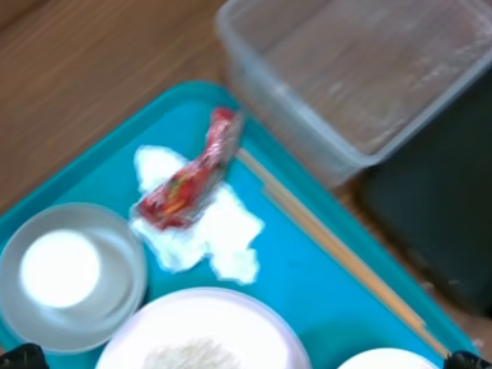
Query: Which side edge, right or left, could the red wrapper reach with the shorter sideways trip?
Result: left
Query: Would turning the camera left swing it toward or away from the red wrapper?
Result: toward
